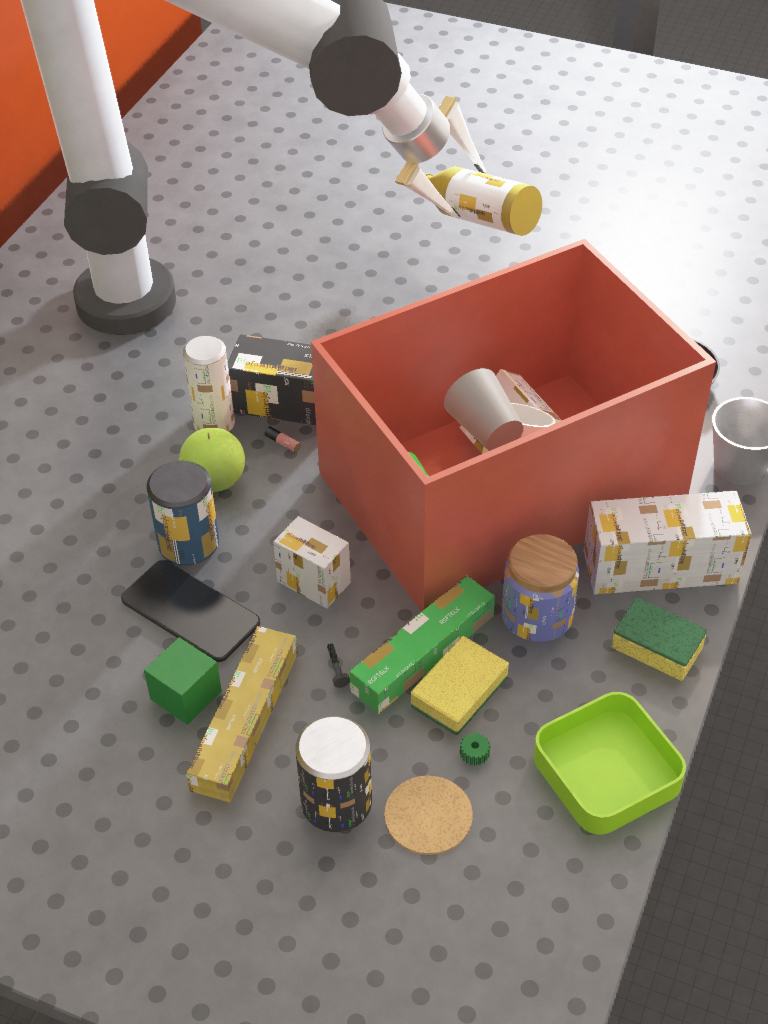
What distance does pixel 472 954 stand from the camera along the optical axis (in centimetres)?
142.5

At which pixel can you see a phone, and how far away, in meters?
[190,610], 1.702 meters

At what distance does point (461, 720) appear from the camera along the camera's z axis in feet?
5.180

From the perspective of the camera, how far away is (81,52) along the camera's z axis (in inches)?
68.93

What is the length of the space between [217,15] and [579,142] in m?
0.811

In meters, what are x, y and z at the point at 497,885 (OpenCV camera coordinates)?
(0.113, 0.373, 1.473)

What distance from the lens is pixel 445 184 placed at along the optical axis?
1.995m

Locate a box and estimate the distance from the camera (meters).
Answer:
[666, 542], 1.661 meters

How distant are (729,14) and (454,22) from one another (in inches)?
77.54

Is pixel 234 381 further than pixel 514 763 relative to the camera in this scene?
Yes

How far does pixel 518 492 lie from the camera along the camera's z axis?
1636 mm

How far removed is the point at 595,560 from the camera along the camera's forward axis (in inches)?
66.67

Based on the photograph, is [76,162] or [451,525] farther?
[76,162]

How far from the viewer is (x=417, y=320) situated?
1749 mm

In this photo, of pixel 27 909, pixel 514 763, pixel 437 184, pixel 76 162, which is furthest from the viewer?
pixel 437 184

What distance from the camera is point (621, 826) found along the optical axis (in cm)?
151.6

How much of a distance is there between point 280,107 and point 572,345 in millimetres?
776

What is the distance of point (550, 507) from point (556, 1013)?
22.27 inches

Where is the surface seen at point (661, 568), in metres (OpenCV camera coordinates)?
(0.319, 0.065, 1.694)
